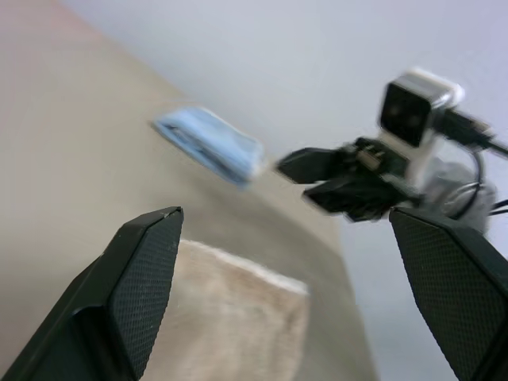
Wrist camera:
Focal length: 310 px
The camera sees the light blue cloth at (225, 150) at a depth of 47.9 cm.
